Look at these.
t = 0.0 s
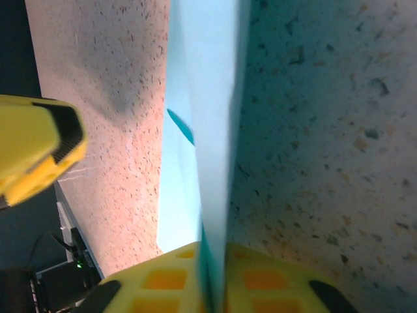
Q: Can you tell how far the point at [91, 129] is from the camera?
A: 0.257 meters
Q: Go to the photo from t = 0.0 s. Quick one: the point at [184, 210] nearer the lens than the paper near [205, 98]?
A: no
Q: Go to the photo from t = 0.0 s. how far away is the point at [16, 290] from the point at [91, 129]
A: 0.263 meters
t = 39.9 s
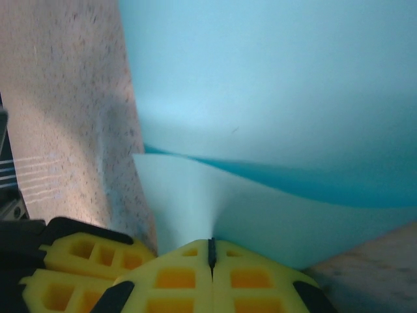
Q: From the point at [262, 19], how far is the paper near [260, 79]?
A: 0.015 meters
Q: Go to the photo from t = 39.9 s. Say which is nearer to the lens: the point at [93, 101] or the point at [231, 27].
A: the point at [231, 27]
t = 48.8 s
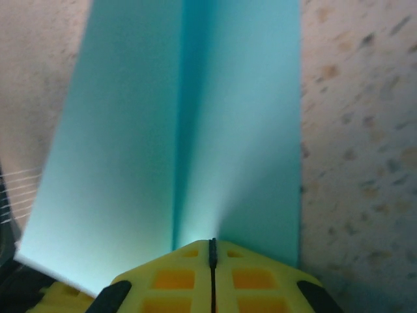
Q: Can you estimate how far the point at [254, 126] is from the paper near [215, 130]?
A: 0.015 meters
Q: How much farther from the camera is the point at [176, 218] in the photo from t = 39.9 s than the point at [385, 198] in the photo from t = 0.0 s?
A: 0.052 meters
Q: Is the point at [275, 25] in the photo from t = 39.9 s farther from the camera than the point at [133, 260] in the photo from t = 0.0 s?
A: no
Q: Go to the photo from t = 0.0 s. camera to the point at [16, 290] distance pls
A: 0.339 meters
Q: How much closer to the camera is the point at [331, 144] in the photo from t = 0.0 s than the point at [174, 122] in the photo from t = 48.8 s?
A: 0.031 meters
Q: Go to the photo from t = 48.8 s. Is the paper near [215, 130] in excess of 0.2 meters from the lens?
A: no
